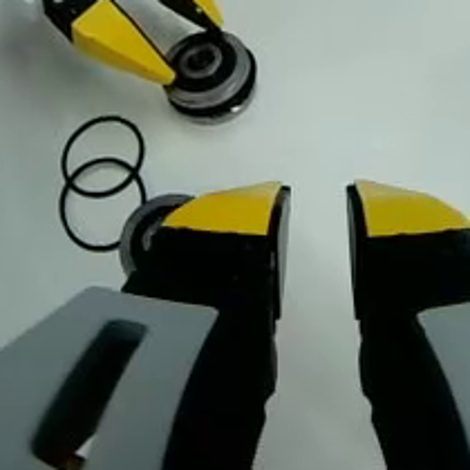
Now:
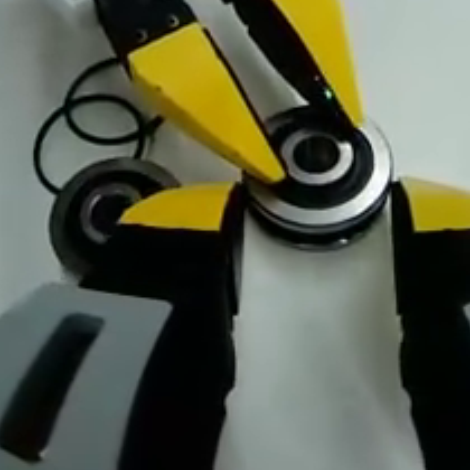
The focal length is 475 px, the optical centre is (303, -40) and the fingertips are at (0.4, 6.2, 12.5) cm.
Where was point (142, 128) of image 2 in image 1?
[133, 172]
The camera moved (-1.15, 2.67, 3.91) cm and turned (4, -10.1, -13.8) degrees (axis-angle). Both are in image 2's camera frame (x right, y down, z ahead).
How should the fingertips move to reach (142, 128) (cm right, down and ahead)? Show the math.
In image 1: (133, 172)
Lens distortion: too large to triangulate
Estimated depth ≈ 15.0 cm
Right of the camera ≈ -5.6 cm
Down from the camera ≈ 5.8 cm
Offset = (right, down, depth) − fingertips = (-5.6, 5.8, 15.0) − (0.4, 6.2, 12.5) = (-6.0, -0.4, 2.5) cm
Between the fingers? no
